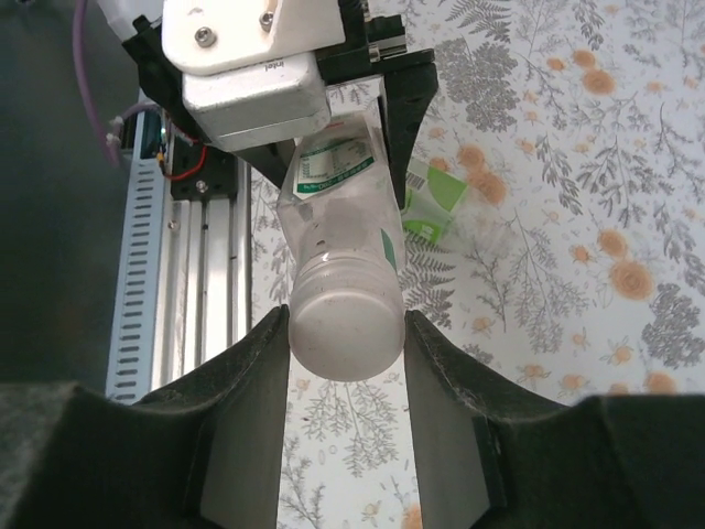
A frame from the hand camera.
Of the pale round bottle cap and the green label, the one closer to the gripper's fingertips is the pale round bottle cap.
